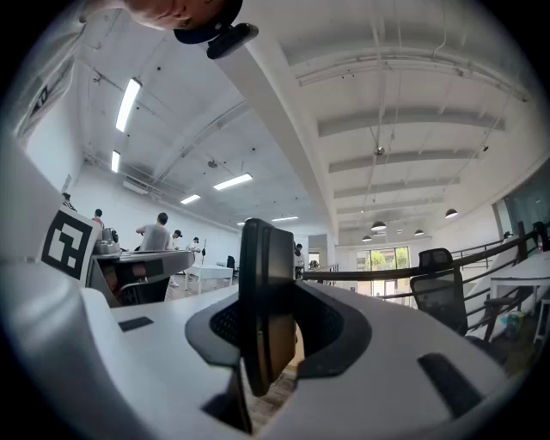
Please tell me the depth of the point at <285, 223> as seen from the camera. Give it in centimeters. Approximately 700.6 cm
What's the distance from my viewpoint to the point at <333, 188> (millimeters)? Approximately 4859 mm
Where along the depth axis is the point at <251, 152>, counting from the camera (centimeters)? Approximately 326.4 cm
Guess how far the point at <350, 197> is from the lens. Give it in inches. Approximately 191.9 in
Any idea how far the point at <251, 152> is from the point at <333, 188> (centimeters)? Approximately 337.4 cm
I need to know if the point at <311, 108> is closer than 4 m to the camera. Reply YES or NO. YES
